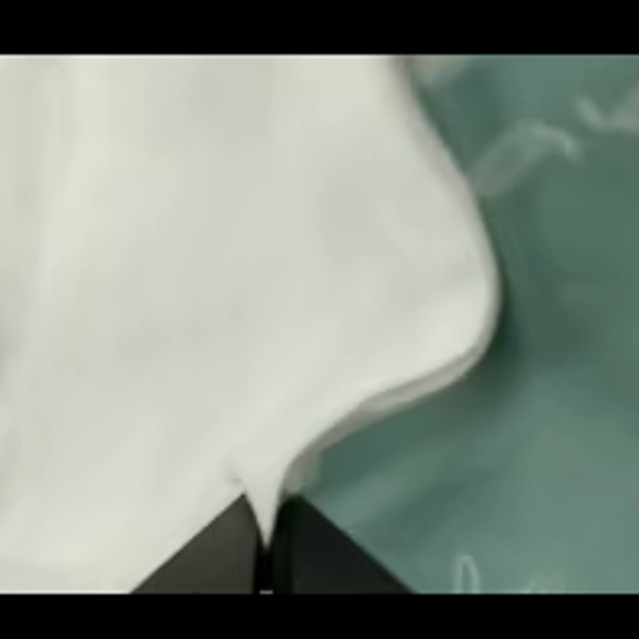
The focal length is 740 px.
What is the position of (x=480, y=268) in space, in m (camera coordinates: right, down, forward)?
(0.037, -0.012, 0.176)

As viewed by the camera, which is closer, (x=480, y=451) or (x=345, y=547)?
(x=345, y=547)

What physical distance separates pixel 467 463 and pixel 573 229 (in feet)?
0.229

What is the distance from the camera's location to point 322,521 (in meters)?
0.166

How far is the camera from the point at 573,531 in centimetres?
18.1

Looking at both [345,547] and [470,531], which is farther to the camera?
[470,531]

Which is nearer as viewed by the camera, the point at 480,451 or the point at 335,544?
the point at 335,544

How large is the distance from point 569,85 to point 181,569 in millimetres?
118

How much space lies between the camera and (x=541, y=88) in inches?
6.00

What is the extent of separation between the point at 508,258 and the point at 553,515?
6.5 centimetres

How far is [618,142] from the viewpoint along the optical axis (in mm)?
147

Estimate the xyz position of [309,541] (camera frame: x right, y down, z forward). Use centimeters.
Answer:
(-0.2, 4.7, 15.4)

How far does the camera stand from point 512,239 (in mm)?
168

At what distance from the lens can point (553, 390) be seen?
17.4 centimetres

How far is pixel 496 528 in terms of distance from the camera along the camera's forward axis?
0.646 feet

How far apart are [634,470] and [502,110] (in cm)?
8.3

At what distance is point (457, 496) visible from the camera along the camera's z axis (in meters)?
0.202

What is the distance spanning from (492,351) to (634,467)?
0.040 metres

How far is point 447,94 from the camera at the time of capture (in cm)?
16.5

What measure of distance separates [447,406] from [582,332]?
0.042 meters

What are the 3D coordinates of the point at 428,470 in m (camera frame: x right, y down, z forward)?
(0.030, 0.042, 0.204)
